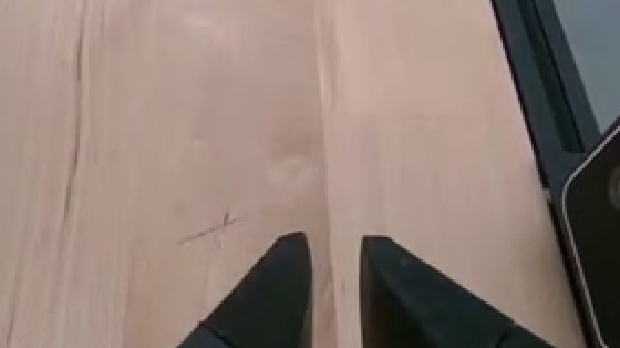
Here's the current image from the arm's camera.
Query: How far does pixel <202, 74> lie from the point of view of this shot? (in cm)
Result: 20.0 centimeters.
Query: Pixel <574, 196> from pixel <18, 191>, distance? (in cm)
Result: 13.2 centimeters.
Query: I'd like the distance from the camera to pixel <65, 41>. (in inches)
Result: 7.9 inches.
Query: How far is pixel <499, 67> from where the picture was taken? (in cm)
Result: 21.6 centimeters.
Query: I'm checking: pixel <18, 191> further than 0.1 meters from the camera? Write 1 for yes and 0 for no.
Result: 1
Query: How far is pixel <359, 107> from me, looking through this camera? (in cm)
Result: 20.0 centimeters.
